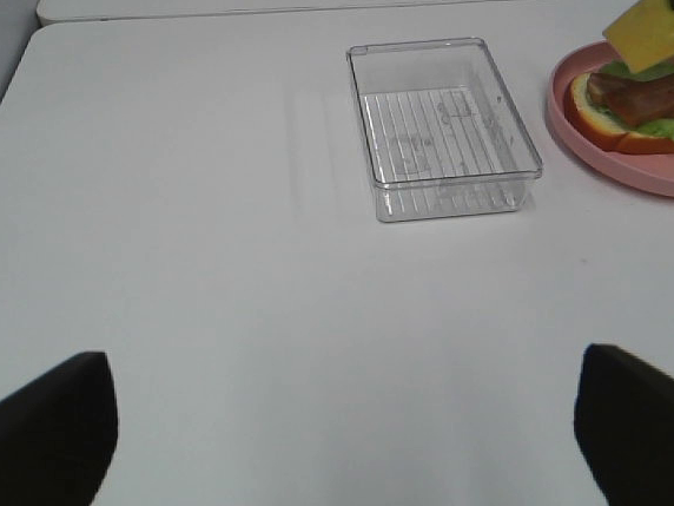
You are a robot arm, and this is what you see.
Of the spot at 497,328 and the spot at 58,107, the camera is farther from the spot at 58,107.
Of the spot at 588,97 and the spot at 238,257, the more distant from the viewpoint is the spot at 588,97.
The image puts the spot at 553,354 at a depth of 15.8 inches.
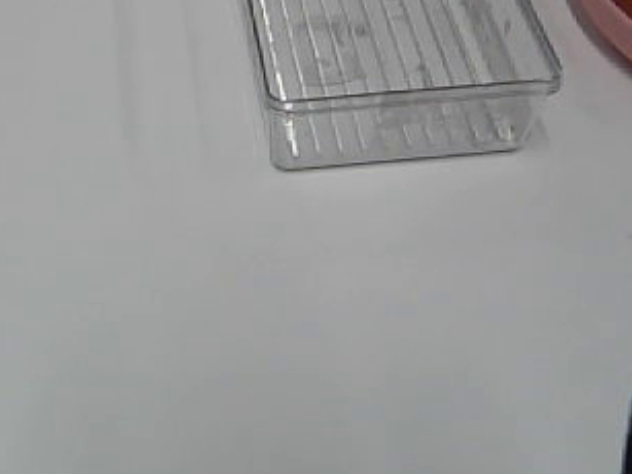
Of the spot at 118,359 and the spot at 204,176, the camera is farther from the spot at 204,176.
The image puts the spot at 367,394 at a depth of 16.1 inches.
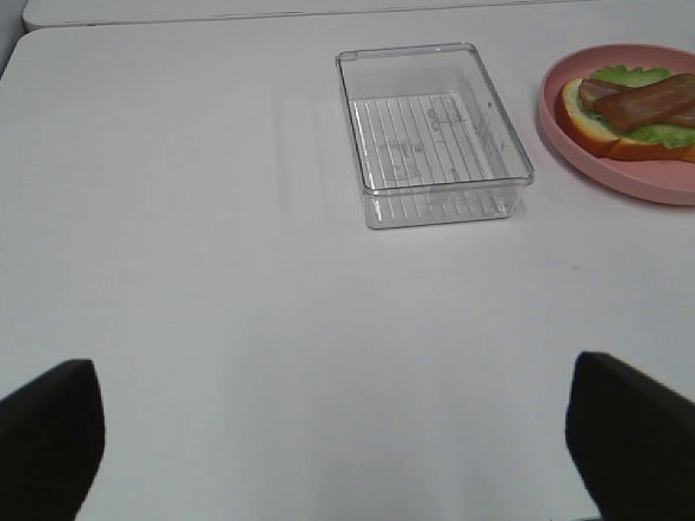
Of the spot at 91,414 and the spot at 199,99, the camera is farther from the spot at 199,99.
The image puts the spot at 261,121 at a depth of 22.1 inches.
